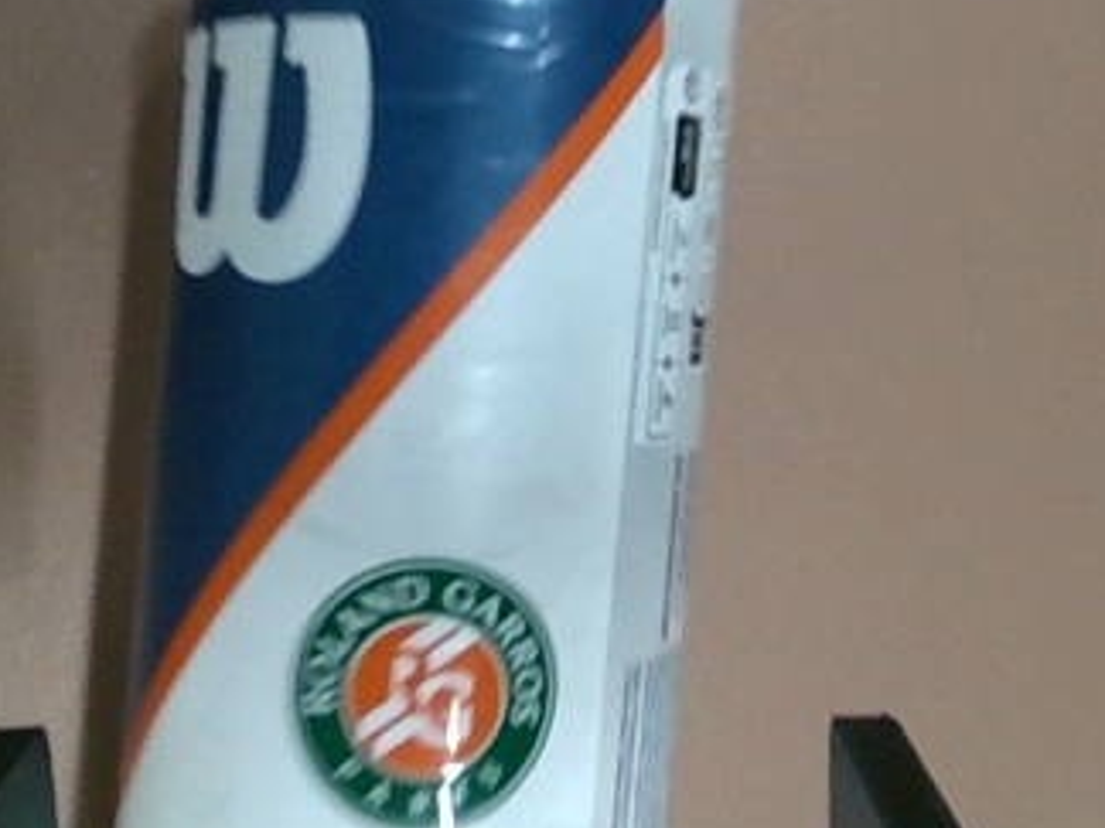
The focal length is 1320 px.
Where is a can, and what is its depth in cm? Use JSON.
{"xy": [424, 410], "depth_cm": 15.0}
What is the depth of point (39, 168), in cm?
20.3
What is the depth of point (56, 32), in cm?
20.4
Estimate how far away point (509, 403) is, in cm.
15.2
